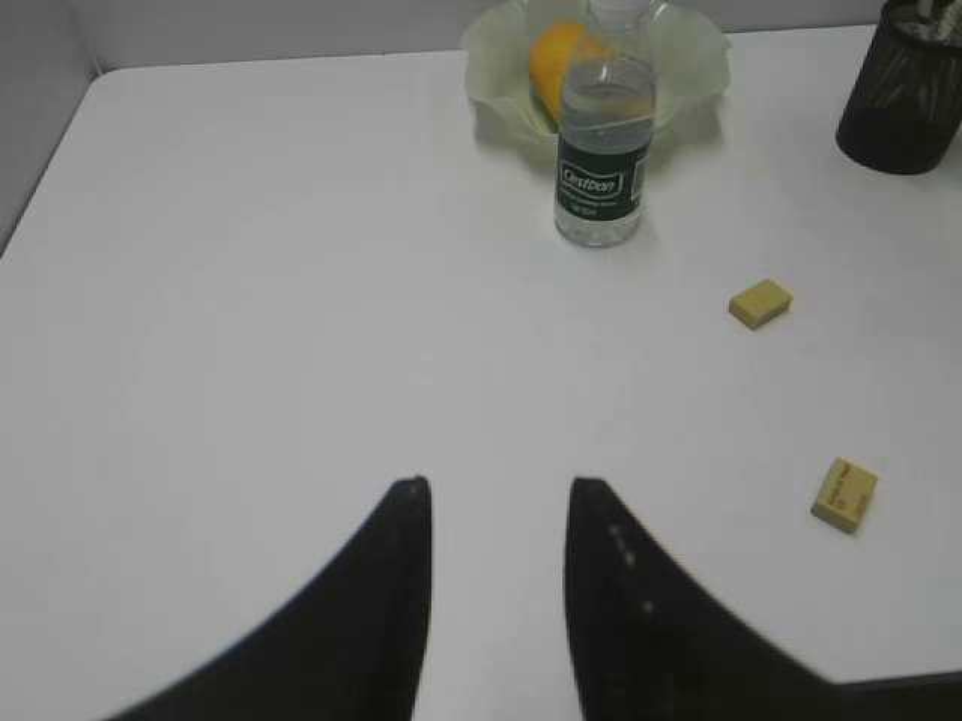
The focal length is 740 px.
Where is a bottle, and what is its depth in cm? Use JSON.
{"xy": [609, 81], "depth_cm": 42.5}
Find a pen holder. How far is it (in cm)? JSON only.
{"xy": [904, 111], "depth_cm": 52.3}
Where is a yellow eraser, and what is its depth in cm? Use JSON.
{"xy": [847, 491], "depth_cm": 36.6}
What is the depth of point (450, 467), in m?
0.39
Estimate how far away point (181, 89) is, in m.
0.65
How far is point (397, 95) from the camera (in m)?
0.64
